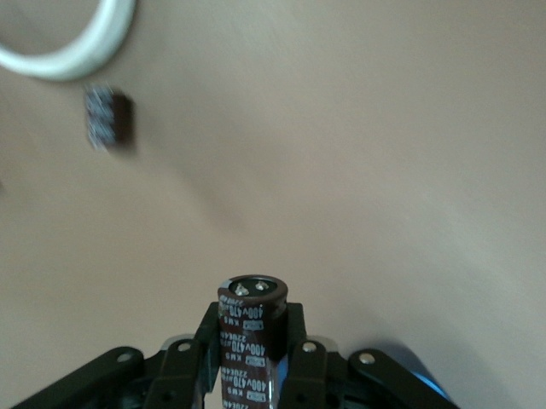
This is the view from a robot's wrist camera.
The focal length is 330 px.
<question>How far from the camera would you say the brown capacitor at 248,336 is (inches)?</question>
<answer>around 5.0 inches</answer>
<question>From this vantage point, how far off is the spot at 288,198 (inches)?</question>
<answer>around 11.4 inches</answer>
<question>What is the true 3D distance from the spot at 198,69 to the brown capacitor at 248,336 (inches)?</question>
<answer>around 9.0 inches</answer>
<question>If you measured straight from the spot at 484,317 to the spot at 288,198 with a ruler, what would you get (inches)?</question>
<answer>around 8.0 inches</answer>
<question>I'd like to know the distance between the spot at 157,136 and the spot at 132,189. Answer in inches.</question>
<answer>around 2.2 inches</answer>
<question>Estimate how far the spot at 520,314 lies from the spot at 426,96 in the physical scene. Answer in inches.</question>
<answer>around 8.1 inches</answer>
